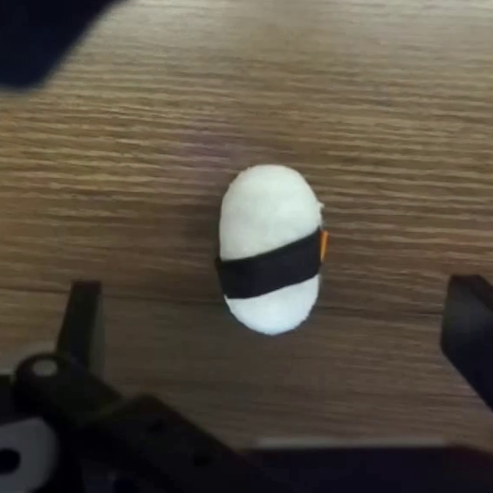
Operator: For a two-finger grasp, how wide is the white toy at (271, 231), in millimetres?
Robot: 34 millimetres
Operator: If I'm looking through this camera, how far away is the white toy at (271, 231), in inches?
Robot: 7.7 inches
